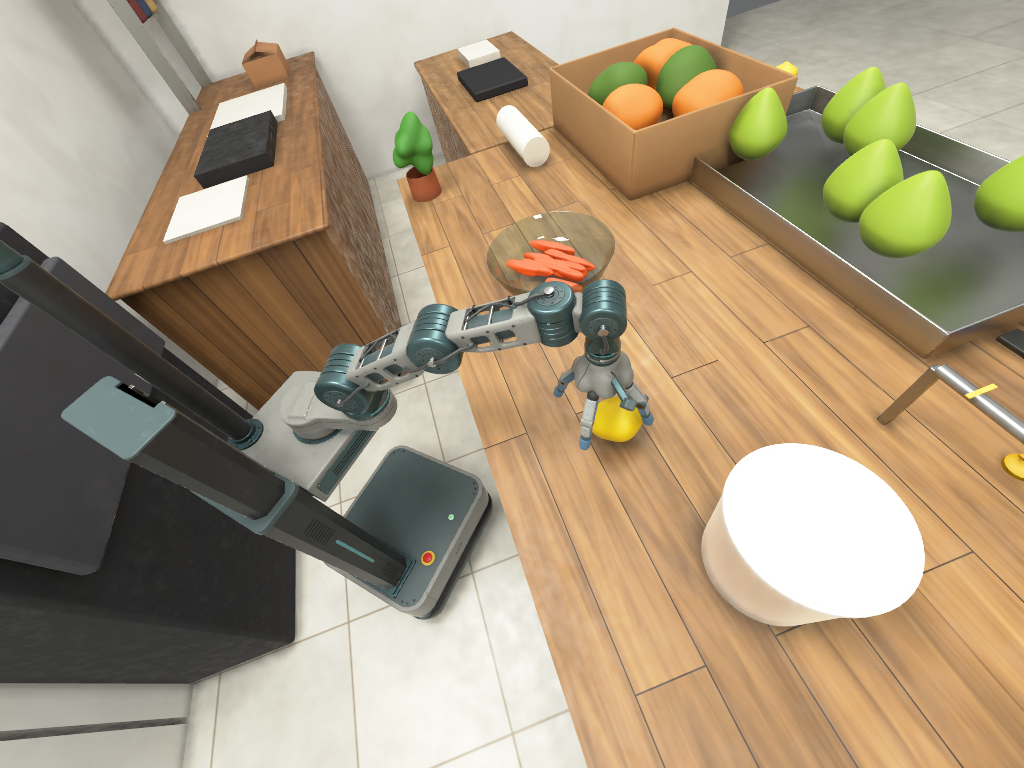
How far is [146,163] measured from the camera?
8.437 feet

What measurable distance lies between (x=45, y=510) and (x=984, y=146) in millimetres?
4595

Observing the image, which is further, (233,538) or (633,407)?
(233,538)

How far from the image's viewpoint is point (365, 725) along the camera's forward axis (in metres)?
1.37

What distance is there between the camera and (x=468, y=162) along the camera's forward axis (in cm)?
175.9

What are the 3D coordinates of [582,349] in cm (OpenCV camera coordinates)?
(18.1, -8.8, 105.7)

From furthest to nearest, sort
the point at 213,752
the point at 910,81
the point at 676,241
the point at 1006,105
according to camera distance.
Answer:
the point at 910,81
the point at 1006,105
the point at 213,752
the point at 676,241

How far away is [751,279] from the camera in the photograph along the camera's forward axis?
1.10 meters

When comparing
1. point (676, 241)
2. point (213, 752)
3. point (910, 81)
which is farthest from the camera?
point (910, 81)

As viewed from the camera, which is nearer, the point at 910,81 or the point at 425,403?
the point at 425,403

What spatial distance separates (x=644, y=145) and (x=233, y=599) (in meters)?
1.93

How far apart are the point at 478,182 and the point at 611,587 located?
1.51m

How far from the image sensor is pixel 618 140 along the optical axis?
1323mm

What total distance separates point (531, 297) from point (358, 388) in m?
0.40

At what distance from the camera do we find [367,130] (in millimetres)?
3413

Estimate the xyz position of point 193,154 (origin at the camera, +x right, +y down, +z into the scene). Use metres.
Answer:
(-1.620, -1.167, 2.097)

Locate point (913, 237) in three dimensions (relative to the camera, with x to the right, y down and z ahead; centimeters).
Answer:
(88.5, -32.3, 90.9)

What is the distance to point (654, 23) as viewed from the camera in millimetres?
3489

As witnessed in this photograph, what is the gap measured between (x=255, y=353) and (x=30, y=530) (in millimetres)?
1072

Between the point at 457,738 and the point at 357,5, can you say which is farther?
the point at 357,5

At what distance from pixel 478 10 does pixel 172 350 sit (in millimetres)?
3157

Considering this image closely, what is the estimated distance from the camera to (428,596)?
134.8 cm

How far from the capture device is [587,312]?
1.940 ft
